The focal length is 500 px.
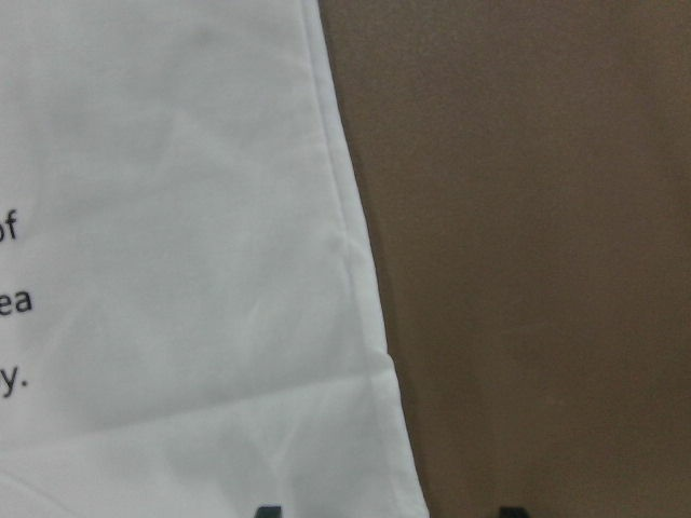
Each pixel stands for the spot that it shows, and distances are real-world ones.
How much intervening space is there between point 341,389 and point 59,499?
0.094 metres

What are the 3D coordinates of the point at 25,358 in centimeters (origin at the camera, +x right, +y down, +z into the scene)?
(-9.9, 3.1, 15.4)

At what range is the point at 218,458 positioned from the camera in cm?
15.2

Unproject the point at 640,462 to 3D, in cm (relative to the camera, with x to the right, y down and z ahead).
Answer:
(8.9, 6.2, 15.1)

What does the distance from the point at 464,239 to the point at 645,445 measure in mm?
83

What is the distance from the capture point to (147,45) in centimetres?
15.3

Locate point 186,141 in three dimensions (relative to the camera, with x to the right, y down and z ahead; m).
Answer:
(-0.049, -0.035, 0.153)

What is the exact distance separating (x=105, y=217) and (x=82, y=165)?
18mm

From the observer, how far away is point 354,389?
0.151m

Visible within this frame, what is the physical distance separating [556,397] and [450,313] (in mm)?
41

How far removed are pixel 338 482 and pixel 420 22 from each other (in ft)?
0.468

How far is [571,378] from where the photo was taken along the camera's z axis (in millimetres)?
151

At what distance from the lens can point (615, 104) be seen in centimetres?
15.1

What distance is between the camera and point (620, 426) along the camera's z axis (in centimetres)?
15.1

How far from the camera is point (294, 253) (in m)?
0.152

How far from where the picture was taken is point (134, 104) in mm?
153

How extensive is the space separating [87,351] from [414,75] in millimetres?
131

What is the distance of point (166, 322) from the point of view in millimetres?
153
